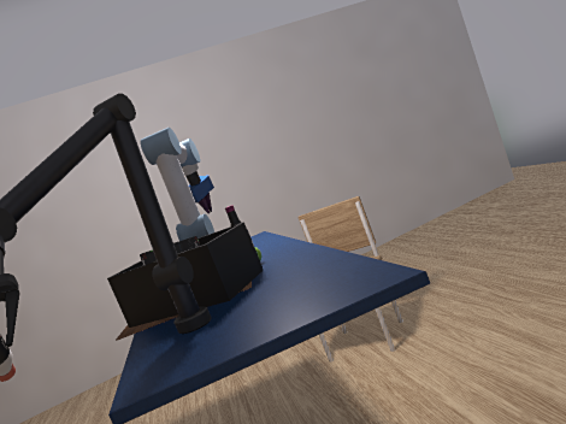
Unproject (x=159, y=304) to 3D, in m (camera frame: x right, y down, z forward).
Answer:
(-0.368, 0.274, 1.370)

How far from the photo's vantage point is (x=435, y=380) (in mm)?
2228

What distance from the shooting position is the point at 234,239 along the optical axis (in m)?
1.419

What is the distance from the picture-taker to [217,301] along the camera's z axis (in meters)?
1.302

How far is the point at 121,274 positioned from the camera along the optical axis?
1392 millimetres

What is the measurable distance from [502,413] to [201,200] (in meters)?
1.444

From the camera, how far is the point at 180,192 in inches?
64.89

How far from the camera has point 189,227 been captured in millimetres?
1652

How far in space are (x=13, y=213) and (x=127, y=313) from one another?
619 mm

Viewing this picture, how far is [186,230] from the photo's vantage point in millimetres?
1650

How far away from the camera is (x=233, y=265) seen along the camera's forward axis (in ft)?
4.472

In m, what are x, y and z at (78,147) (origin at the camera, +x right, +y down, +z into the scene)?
(-0.451, -0.141, 1.025)

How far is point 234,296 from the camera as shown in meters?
1.314

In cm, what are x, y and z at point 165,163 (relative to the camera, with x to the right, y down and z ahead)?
(-41.2, -16.9, 164.0)

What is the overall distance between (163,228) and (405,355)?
186.8cm

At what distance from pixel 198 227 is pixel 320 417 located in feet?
4.008
